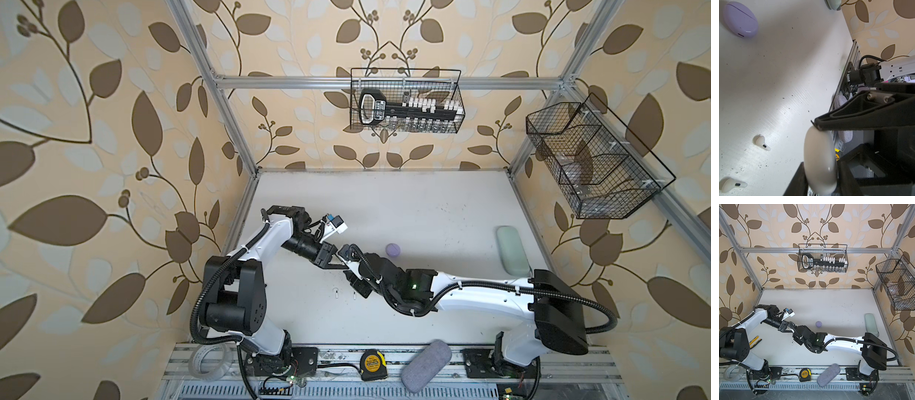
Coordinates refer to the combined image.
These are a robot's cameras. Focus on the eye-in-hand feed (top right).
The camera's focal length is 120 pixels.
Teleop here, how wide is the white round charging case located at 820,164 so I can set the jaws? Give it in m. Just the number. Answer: 0.021
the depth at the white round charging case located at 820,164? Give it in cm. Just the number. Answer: 7.3
